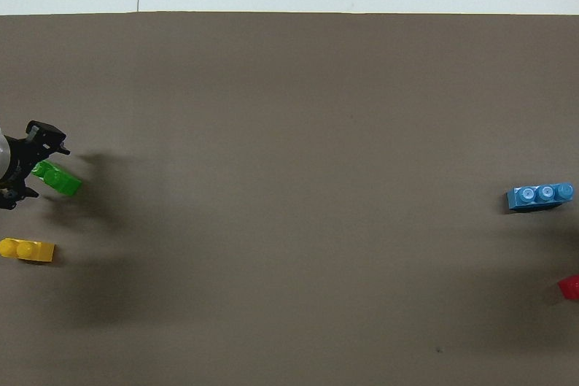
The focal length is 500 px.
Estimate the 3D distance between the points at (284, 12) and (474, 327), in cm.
64.4
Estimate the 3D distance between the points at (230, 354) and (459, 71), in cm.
63.0
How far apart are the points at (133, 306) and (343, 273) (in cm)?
35.9
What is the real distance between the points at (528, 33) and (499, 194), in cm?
29.7
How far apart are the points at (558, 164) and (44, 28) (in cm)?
95.2
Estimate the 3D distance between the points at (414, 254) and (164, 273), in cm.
42.5
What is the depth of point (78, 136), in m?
0.878
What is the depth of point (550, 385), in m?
0.826
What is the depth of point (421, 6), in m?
0.906
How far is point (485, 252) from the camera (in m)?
0.852
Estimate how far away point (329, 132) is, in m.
0.879
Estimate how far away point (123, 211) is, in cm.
85.1
